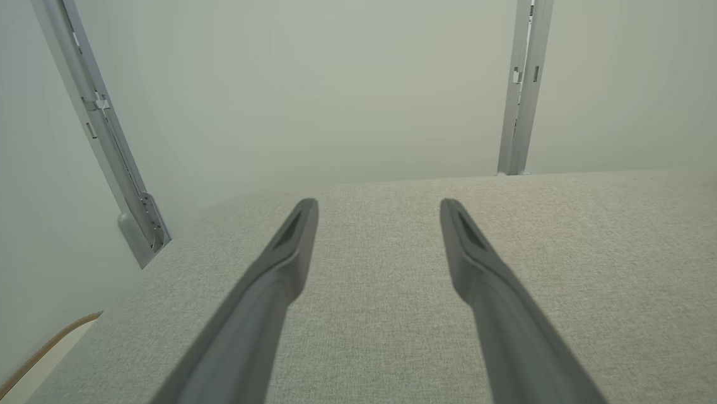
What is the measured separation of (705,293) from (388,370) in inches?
11.10

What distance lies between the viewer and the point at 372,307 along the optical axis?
0.900 ft

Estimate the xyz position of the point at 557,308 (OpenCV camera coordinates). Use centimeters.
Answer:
(16.6, 8.9, 25.3)

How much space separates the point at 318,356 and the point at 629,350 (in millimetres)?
231

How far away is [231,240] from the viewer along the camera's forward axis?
0.395 meters

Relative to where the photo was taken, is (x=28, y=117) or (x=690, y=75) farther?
(x=690, y=75)

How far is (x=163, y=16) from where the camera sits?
0.637 metres

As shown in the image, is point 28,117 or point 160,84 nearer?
point 28,117

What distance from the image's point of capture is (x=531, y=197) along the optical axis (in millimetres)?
411

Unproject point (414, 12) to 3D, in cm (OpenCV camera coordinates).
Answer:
(11.6, -39.2, 62.0)

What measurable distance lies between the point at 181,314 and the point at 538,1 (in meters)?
0.806

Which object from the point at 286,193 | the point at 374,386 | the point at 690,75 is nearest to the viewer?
the point at 374,386

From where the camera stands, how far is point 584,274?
279 millimetres

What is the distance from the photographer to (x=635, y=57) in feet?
2.087

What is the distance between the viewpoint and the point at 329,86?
27.58 inches

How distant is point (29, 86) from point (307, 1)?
52.7 cm

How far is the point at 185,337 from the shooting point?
10.62 inches

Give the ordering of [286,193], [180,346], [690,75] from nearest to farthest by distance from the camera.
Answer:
1. [180,346]
2. [286,193]
3. [690,75]

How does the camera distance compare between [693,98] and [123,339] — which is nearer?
[123,339]

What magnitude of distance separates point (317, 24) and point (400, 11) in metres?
0.175

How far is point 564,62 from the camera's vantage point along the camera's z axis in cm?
65.1

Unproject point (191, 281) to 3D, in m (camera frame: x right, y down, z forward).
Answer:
(-0.180, 0.086, 0.335)
